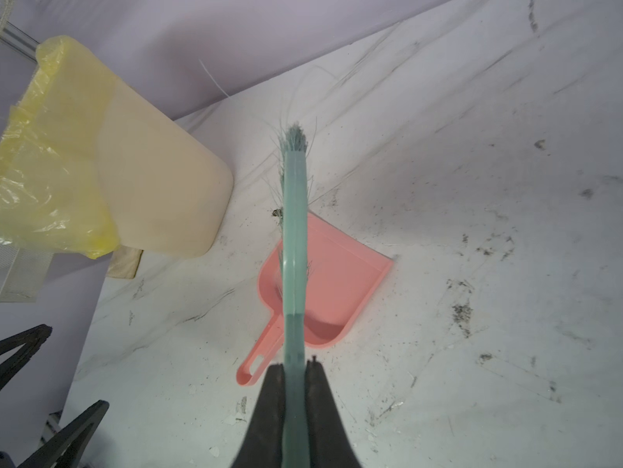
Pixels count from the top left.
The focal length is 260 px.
I'd like the distance from the camera to the point at (156, 337). In mm, please. 464 millimetres.
How far is the point at (231, 328) from me, looking through this camera? In mm, please. 385 millimetres.
At what distance from the camera does the point at (338, 52) appear? In mm, please. 435 millimetres.
I want to know how far the point at (559, 118) is from the point at (231, 328). In mm, please. 440 millimetres.
